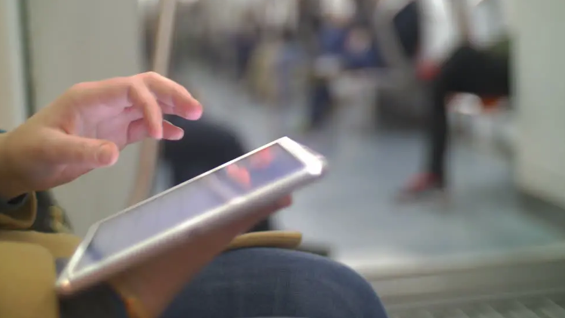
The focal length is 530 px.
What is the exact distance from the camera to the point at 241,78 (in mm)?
3678

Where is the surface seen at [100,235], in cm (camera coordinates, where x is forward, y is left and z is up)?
(36, 12, -5)

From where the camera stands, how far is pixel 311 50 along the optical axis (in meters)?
3.15

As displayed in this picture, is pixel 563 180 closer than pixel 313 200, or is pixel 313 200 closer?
pixel 563 180

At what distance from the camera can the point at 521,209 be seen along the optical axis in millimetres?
1645

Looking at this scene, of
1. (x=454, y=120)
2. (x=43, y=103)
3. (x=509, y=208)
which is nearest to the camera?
(x=43, y=103)

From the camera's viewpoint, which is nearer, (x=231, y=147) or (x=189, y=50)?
(x=231, y=147)

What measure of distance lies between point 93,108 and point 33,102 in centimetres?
61

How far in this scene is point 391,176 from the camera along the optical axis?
229 cm

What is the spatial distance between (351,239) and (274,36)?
1956 mm

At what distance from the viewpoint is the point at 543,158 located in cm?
152

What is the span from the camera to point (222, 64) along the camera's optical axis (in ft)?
13.1

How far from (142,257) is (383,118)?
9.98ft

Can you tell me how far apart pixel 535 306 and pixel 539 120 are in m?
0.73

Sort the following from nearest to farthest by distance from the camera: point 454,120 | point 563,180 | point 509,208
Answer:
point 563,180 < point 509,208 < point 454,120

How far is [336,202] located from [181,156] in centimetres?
101

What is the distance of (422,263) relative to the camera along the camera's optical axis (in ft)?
4.07

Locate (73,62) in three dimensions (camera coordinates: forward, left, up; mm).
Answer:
(975, 393, 181)

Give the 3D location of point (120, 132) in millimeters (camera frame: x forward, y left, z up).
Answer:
(462, 143, 23)

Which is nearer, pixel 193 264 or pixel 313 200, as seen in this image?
pixel 193 264

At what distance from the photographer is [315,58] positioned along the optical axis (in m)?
3.12

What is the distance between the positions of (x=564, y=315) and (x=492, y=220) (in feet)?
2.32

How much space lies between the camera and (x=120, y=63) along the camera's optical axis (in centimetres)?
100
